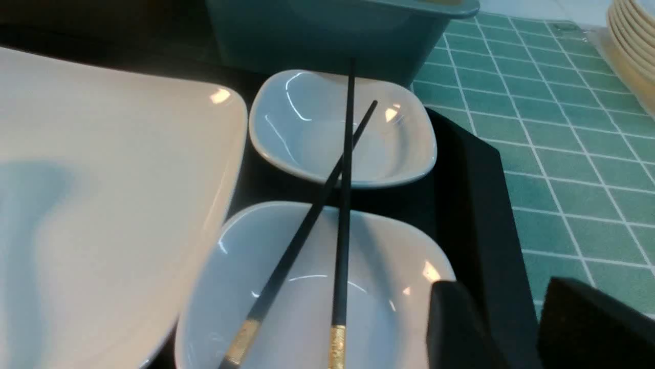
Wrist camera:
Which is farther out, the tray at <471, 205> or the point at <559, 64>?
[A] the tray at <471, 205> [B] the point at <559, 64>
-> B
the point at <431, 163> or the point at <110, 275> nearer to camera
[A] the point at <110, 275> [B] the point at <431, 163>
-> A
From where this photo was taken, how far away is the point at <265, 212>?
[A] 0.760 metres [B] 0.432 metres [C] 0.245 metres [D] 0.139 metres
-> C
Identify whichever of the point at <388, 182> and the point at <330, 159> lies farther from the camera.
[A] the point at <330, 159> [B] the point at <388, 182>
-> A
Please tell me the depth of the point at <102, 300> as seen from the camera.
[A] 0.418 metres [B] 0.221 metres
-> B
